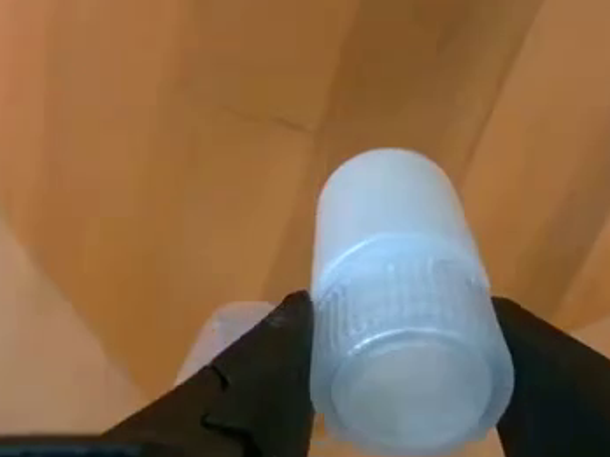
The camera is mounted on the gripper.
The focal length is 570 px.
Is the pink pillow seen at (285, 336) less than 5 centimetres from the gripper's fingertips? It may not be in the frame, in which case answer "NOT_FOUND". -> NOT_FOUND
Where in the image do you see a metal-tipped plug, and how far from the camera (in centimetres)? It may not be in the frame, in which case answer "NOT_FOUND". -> NOT_FOUND
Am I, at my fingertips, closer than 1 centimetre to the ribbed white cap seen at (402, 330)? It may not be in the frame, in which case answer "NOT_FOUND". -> no
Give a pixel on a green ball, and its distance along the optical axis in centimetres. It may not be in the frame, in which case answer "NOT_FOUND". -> NOT_FOUND
